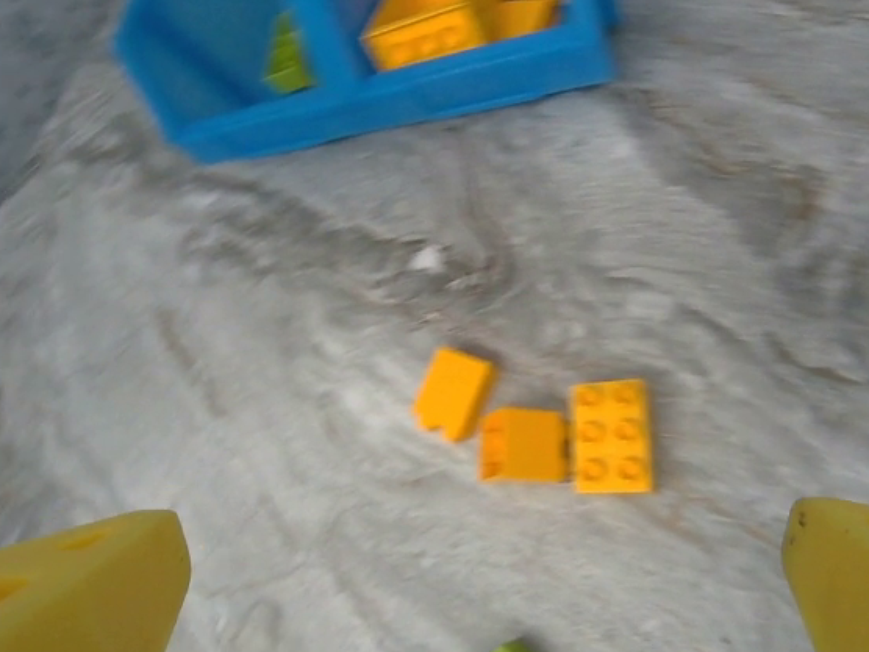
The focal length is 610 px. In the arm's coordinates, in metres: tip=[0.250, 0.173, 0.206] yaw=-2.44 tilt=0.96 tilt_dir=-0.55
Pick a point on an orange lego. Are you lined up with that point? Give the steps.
Orange lego: pixel (610, 413)
Where the gripper would land if lowered straight down: (676, 567)
Offset right in the image ~ -0.016 m
Offset up in the image ~ 0.062 m
Image right, in the arm's axes = (cos(yaw), sin(yaw)) = (cos(-2.44), sin(-2.44)) = (-0.764, -0.645)
Image up, in the arm's axes = (-sin(yaw), cos(yaw)) = (0.645, -0.764)
Move = offset right * image right + offset up * image up = -0.016 * (-0.764, -0.645) + 0.062 * (0.645, -0.764) = (0.052, -0.037) m
Goal = tip + move = (0.250, 0.173) + (0.052, -0.037) = (0.302, 0.136) m
Distance to move = sqrt(0.052**2 + (-0.037)**2) = 0.064 m
Lined up (within 0.02 m)? 0.064 >= 0.02, so no
